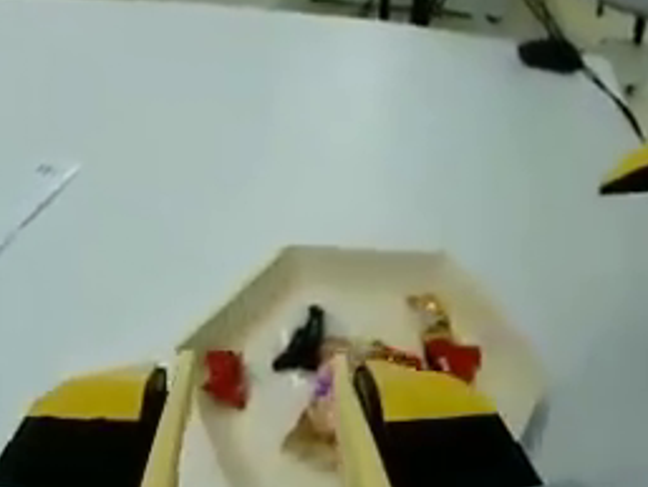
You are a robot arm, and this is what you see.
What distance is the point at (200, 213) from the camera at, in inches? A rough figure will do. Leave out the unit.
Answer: 18
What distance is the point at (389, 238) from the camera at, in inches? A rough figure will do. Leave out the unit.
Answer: 17
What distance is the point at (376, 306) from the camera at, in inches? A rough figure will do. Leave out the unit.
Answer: 15
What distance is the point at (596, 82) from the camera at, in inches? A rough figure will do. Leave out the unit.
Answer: 23
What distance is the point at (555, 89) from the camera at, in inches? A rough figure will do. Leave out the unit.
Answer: 25
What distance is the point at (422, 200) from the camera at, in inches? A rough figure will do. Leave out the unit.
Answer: 18
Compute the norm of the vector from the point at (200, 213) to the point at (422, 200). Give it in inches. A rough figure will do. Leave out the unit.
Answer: 8
